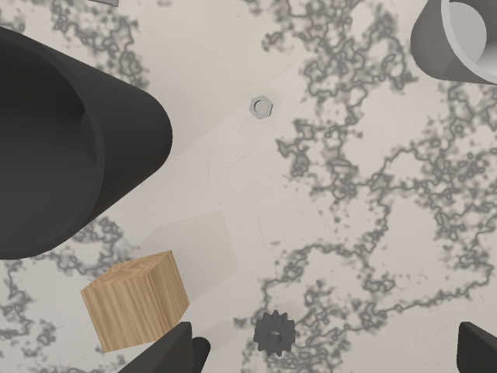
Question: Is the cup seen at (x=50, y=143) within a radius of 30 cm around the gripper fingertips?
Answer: Yes.

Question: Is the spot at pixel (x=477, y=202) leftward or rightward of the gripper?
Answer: Right.

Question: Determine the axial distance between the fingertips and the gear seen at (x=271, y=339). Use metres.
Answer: 0.127 m.

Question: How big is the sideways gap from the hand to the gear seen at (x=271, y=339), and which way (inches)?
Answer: Left by 1.0 in.

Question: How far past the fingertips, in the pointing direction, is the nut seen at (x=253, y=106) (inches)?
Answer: 4.8 in.

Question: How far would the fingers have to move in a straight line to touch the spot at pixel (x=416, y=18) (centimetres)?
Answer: 19.3 cm.

